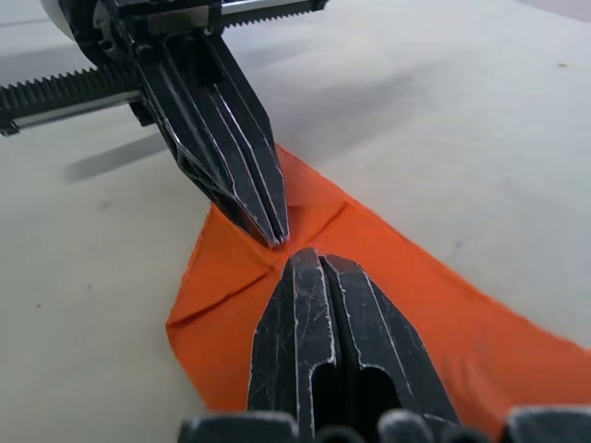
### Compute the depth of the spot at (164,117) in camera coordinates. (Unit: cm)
10.3

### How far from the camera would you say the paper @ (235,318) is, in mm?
101

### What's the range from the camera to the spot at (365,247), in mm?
113

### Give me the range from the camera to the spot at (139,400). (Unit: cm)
8.4

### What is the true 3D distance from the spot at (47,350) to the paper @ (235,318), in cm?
4.8

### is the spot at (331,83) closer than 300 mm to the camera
Yes.

